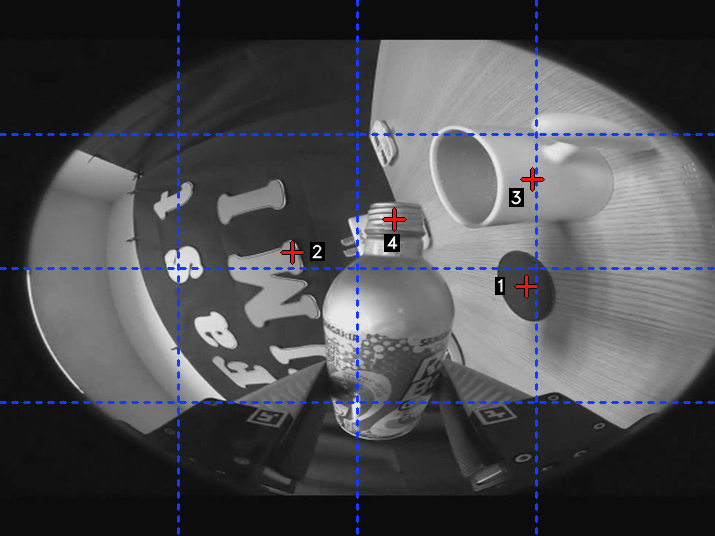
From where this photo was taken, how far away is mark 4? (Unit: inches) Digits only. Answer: 4.0
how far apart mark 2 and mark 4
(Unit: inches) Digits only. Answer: 29.5
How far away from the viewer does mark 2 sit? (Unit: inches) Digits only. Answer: 31.9
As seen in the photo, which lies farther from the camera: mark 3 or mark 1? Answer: mark 1
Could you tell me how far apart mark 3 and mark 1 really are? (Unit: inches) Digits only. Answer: 6.8
